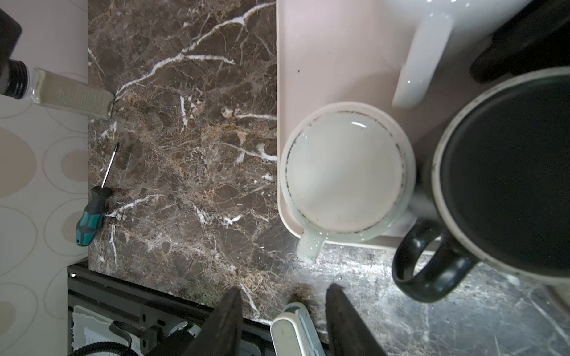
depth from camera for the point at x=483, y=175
about 90 millimetres
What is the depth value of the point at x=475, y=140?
about 91 millimetres
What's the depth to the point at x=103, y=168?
about 348 millimetres
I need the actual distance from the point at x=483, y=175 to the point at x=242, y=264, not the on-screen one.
about 232 millimetres
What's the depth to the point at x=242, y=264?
about 249 millimetres
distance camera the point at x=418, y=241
about 158 millimetres
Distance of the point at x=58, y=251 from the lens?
about 374 millimetres
